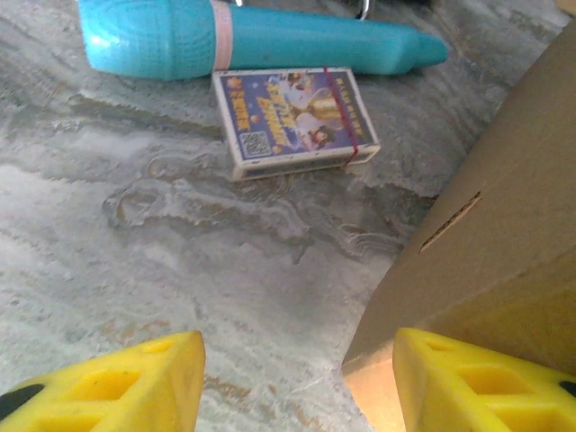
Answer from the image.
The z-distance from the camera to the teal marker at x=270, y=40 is 20 cm.
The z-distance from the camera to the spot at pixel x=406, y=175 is 23 cm.
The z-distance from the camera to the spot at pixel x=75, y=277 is 16 cm.
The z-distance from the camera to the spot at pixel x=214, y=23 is 18 cm.
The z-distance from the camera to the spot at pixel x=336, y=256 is 20 cm.
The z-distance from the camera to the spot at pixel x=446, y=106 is 27 cm.
